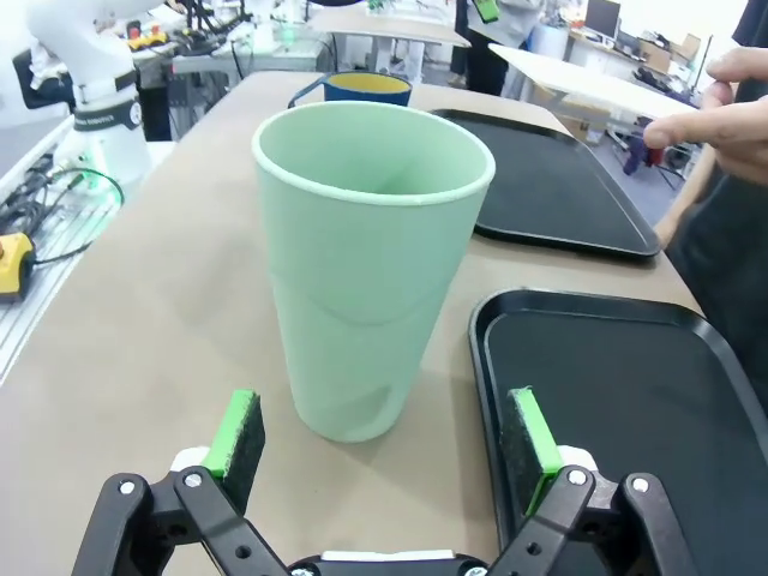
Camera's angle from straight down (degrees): 49
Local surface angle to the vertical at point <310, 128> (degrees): 0
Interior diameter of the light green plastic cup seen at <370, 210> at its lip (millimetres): 83
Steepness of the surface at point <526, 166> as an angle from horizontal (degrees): 1
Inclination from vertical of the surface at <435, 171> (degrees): 3
